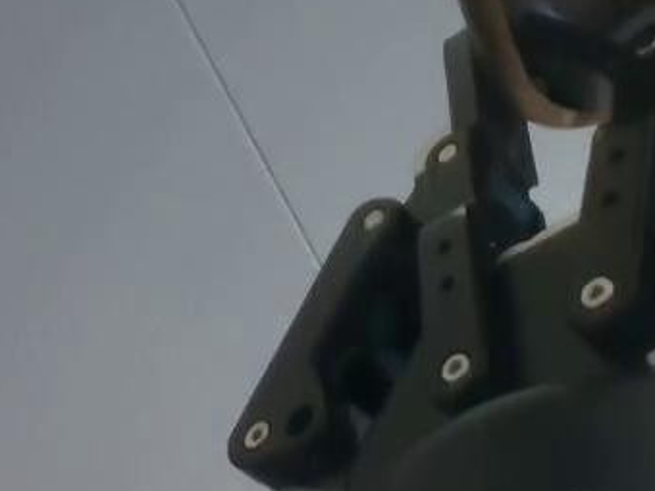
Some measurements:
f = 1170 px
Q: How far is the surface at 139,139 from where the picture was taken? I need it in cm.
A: About 115.0 centimetres from the camera.
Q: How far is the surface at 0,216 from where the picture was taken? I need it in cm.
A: About 113.9 centimetres from the camera.
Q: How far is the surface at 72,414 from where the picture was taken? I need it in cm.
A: About 118.1 centimetres from the camera.
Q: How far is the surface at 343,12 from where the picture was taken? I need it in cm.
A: About 115.7 centimetres from the camera.
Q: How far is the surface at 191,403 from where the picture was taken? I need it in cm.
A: About 120.1 centimetres from the camera.
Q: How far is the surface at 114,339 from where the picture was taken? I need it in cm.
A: About 117.7 centimetres from the camera.
